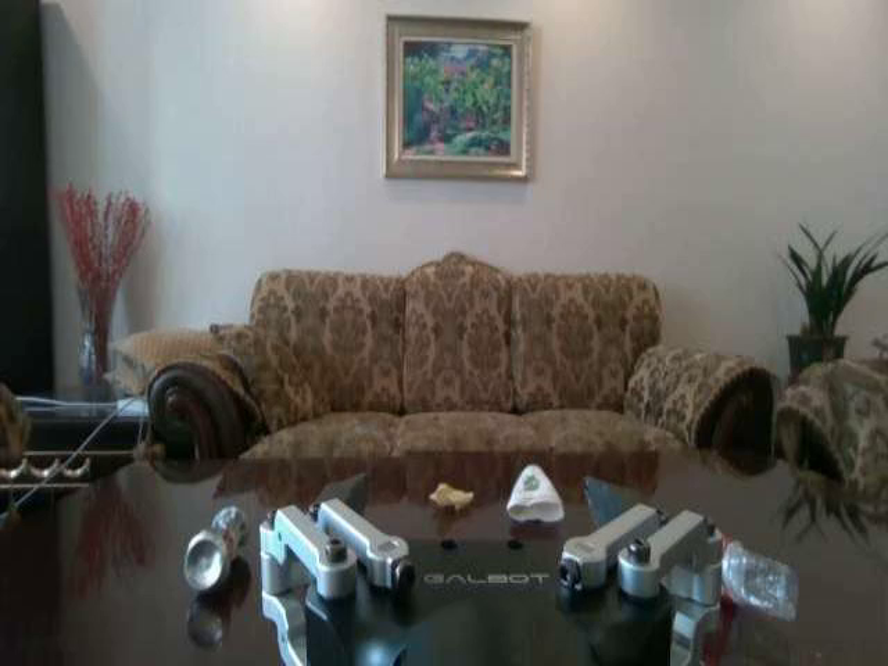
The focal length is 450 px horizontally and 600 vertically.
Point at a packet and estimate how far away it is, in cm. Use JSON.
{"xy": [534, 494], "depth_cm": 84.3}
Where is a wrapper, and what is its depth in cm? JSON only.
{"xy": [755, 575], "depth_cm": 57.0}
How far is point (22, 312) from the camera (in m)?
2.296
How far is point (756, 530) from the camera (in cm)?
78.2
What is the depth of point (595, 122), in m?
2.587
